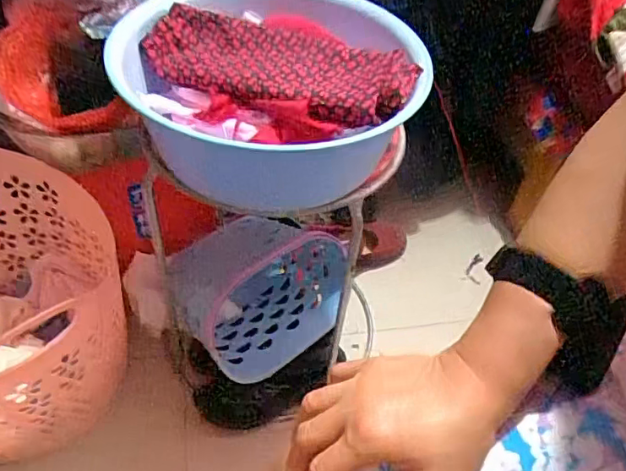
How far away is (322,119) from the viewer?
0.469 m

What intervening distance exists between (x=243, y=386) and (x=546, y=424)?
0.540 m

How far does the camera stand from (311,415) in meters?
0.361

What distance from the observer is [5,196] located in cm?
79.4

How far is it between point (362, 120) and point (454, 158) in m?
0.630

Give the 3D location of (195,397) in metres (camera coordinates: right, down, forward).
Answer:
(-0.175, 0.241, 0.804)

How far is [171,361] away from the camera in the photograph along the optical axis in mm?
791

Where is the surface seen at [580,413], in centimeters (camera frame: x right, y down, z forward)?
(17.4, 11.5, 34.6)

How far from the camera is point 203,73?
514 millimetres

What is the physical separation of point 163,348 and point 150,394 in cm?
6.9

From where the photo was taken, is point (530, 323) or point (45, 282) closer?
point (530, 323)

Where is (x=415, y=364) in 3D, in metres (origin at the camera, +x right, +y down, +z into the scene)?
(0.067, 0.085, 0.351)

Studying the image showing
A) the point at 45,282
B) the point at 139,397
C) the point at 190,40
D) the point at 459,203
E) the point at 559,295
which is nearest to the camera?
the point at 559,295

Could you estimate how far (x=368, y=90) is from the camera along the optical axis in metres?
0.469

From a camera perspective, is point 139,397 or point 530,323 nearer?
point 530,323

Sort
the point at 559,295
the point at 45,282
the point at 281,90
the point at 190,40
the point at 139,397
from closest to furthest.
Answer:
the point at 559,295 < the point at 281,90 < the point at 190,40 < the point at 139,397 < the point at 45,282

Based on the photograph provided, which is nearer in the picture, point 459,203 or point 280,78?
point 280,78

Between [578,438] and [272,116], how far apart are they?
0.343 m

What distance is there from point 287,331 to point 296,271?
0.107 m

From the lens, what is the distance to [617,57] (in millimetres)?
798

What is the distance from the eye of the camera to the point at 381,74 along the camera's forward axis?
0.477m

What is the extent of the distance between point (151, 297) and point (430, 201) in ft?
1.938

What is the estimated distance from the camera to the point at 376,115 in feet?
1.526
